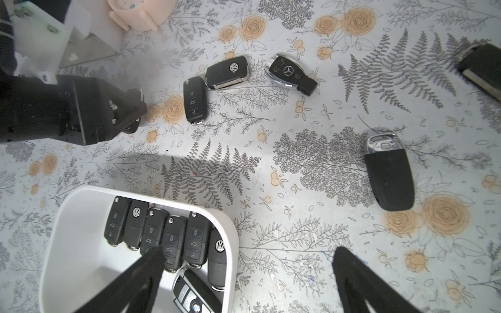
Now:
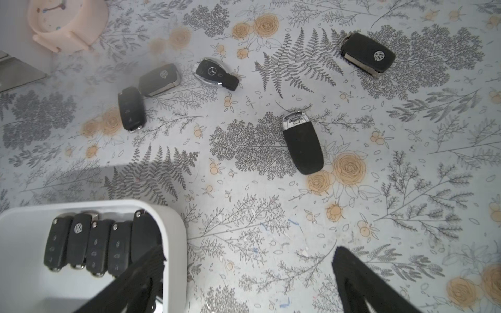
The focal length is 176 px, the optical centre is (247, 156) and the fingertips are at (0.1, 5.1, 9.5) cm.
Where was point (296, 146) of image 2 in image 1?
[382, 176]
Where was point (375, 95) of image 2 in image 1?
[499, 129]
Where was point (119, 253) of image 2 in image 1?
[171, 247]
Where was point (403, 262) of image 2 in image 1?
out of view
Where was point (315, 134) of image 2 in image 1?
[408, 166]
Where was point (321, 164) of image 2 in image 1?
[411, 203]
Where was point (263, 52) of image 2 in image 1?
[350, 54]
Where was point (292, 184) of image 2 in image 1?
[367, 216]
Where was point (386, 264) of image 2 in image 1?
out of view
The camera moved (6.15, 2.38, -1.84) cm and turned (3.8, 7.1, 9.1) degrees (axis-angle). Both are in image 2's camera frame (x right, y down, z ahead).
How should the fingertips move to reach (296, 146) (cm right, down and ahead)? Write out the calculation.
In image 1: (382, 176)
Lens distortion: small
Corrected for the turn = (382, 176) rotated by (-3.8, -7.1, -9.1) degrees = (353, 167)
Parallax in x = 353 - 296 = 57 px
Pixels from centre = 353 - 247 = 106 px
Depth = (focal length · move right - pixels from centre · move ahead) / parallax = (176 · 6.15 - 106 · (-1.84)) / 57 = (1082.4 - (-195.04)) / 57 = 1277.44 / 57 = 22.4 cm
Right of the camera = (x - centre x) · depth / focal length = (296 - 247) · 22.4 / 176 = 6.2 cm
Down from the camera = (y - centre y) · depth / focal length = (146 - 156) · 22.4 / 176 = -1.3 cm
Offset = (right, down, depth) - fingertips = (6.2, -1.3, 22.4) - (0.1, 5.1, 9.5) = (6.1, -6.4, 12.9) cm
Would the fingertips close on that exact spot? no
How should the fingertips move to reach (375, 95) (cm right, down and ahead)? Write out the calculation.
In image 1: (499, 129)
Lens distortion: small
Corrected for the turn = (499, 129) rotated by (-3.8, -7.1, -9.1) degrees = (435, 112)
Parallax in x = 435 - 375 = 60 px
Pixels from centre = 435 - 247 = 188 px
Depth = (focal length · move right - pixels from centre · move ahead) / parallax = (176 · 6.15 - 188 · (-1.84)) / 60 = (1082.4 - (-345.92)) / 60 = 1428.32 / 60 = 23.8 cm
Right of the camera ≈ 17.3 cm
Down from the camera ≈ -7.7 cm
Offset = (right, down, depth) - fingertips = (17.3, -7.7, 23.8) - (0.1, 5.1, 9.5) = (17.2, -12.8, 14.3) cm
Would the fingertips close on that exact spot? no
